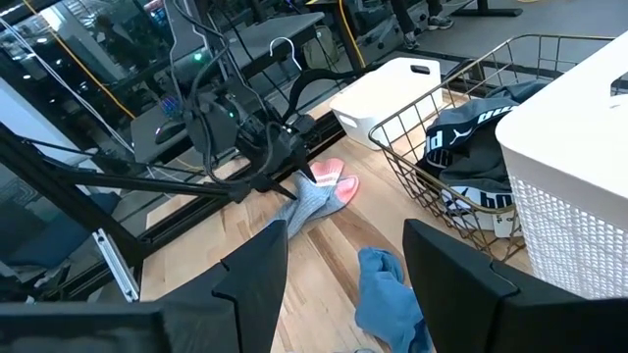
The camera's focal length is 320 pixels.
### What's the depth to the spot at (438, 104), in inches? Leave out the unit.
24.3

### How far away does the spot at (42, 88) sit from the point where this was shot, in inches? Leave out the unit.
115.2

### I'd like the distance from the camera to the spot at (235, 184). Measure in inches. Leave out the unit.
19.7

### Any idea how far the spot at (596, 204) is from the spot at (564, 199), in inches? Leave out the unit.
0.7

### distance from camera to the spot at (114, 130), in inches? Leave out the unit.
127.6

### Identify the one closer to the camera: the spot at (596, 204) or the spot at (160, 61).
spot at (596, 204)

